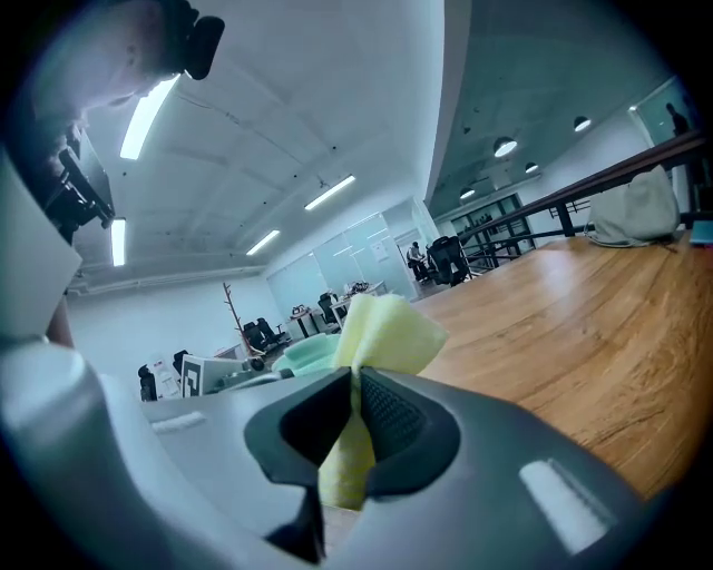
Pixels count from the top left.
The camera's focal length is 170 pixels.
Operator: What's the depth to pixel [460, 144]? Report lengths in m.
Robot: 3.10 metres
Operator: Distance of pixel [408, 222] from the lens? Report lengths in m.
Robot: 4.51 metres
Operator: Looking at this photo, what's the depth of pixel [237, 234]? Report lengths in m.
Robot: 4.25 metres
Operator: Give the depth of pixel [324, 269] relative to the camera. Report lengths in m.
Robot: 4.60 metres
